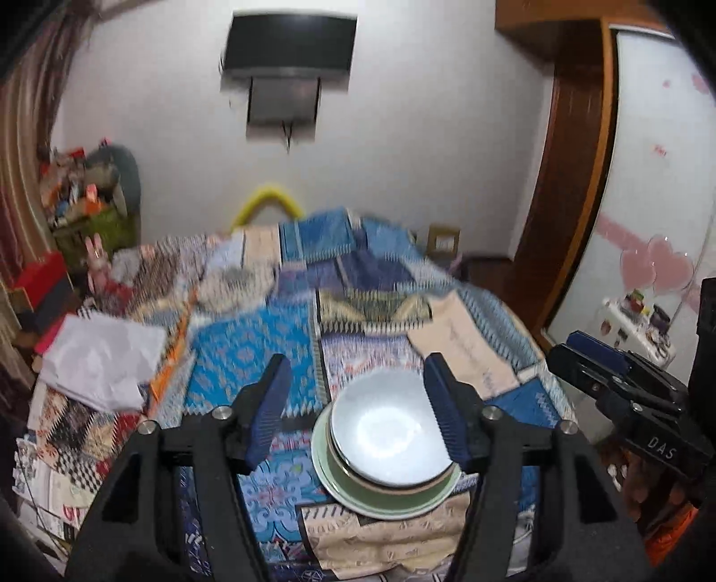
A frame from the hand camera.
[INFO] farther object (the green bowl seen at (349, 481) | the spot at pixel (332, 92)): spot at pixel (332, 92)
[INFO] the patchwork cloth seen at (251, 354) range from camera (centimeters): 44.1
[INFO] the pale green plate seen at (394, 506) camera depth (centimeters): 22.9
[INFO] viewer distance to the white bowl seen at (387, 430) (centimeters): 29.9
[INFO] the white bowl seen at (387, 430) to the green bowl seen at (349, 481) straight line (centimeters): 8.0
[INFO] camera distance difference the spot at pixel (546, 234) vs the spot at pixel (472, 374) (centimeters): 144.6
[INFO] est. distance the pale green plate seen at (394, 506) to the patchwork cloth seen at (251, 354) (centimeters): 33.3
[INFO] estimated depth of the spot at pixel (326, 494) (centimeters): 25.4
